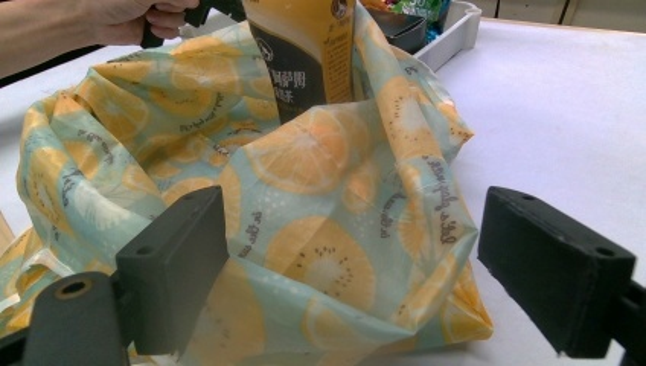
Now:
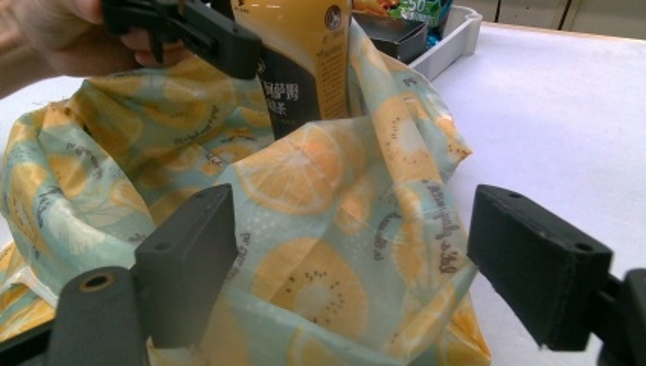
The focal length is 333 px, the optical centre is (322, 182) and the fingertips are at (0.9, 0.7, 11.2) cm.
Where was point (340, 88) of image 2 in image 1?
[345, 77]
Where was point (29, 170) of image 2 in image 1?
[50, 154]
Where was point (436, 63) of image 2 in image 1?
[436, 56]
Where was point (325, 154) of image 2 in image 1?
[331, 136]
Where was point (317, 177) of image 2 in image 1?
[324, 158]
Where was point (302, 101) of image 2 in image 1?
[309, 89]
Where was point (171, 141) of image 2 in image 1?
[177, 127]
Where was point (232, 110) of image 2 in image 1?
[237, 100]
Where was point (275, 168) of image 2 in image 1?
[283, 150]
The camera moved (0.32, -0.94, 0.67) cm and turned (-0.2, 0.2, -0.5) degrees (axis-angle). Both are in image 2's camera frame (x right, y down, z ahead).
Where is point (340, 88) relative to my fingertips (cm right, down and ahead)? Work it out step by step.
In image 1: (345, 77)
Lens distortion: small, but the point shifts too little to triangulate reliably
Estimated depth ≈ 18.5 cm
Right of the camera = (x - centre x) × depth / focal length = (340 - 322) × 18.5 / 333 = 1.0 cm
Down from the camera = (y - centre y) × depth / focal length = (88 - 182) × 18.5 / 333 = -5.2 cm
Offset = (right, down, depth) - fingertips = (1.0, -5.2, 18.5) - (0.9, 0.7, 11.2) = (0.1, -5.9, 7.3) cm
Would closing now pinch that exact spot? no
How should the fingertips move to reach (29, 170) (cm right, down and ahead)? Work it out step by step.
In image 1: (50, 154)
Lens distortion: small
Without the rotation = (50, 154) rotated by (0.2, -0.2, 0.5) degrees = (48, 150)
Disparity in y = 150 - 170 = -20 px
Pixels from centre = 150 - 182 = -32 px
Depth = (focal length × move down - pixels from centre × move ahead) / disparity = (333 × (-0.94) - (-32) × 0.67) / (-20) = (-313.02 - (-21.44)) / (-20) = -291.58 / (-20) = 14.6 cm
Right of the camera ≈ -13.0 cm
Down from the camera ≈ -0.6 cm
Offset = (right, down, depth) - fingertips = (-13.0, -0.6, 14.6) - (0.9, 0.7, 11.2) = (-13.9, -1.3, 3.4) cm
Would closing now pinch that exact spot? no
